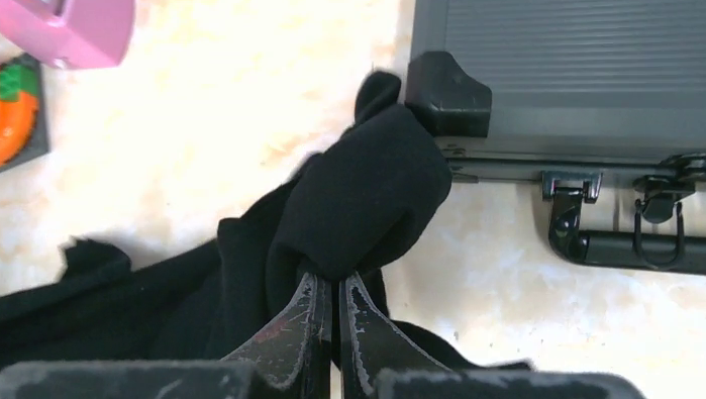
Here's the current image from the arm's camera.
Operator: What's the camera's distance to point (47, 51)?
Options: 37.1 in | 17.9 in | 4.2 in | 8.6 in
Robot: 17.9 in
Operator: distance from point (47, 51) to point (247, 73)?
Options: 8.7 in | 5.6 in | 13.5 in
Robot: 8.7 in
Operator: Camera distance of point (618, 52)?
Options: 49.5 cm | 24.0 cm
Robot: 24.0 cm
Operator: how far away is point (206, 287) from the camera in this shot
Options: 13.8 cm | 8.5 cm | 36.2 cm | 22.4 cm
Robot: 36.2 cm
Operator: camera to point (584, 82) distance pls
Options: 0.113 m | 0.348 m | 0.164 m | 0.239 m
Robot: 0.239 m
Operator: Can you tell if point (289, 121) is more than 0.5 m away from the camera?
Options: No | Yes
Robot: No
